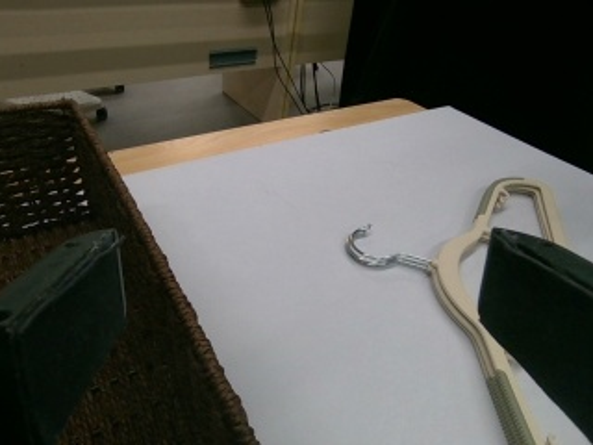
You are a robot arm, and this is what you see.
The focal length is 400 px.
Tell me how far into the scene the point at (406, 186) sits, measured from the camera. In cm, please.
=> 50.4 centimeters.
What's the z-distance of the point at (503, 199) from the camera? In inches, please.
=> 19.9 inches.
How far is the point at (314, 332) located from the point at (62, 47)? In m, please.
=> 1.325 meters.
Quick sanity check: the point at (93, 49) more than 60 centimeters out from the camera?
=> Yep.
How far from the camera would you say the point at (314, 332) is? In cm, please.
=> 31.3 centimeters.
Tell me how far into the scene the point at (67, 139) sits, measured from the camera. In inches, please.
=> 12.8 inches.
